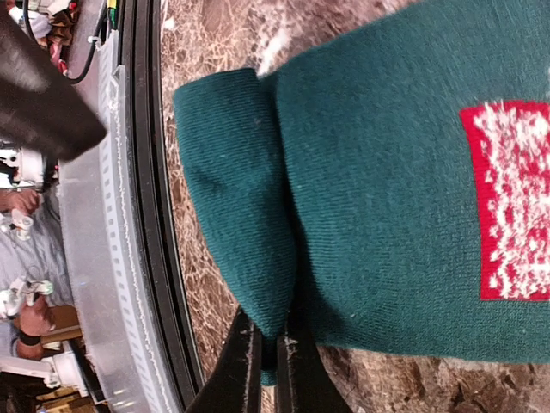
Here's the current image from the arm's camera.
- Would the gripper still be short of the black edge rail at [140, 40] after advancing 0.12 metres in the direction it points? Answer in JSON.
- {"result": true}
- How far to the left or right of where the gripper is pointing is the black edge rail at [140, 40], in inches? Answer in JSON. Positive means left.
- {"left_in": 3.6}
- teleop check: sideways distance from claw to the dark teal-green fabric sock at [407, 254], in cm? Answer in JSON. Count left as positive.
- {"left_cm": -2.9}
